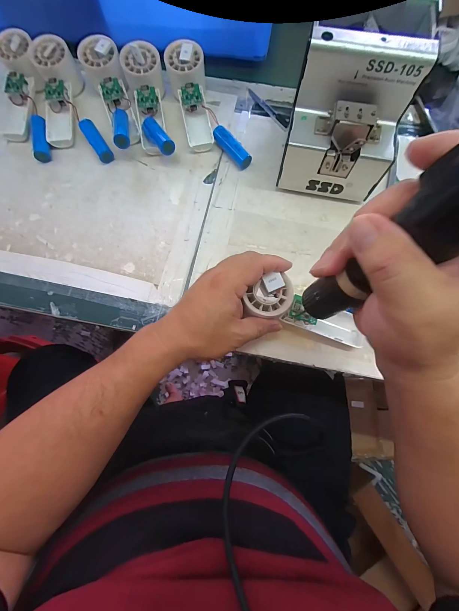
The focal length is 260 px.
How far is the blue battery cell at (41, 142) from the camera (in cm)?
39.5
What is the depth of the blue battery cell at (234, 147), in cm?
39.1
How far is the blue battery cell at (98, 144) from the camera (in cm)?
39.5
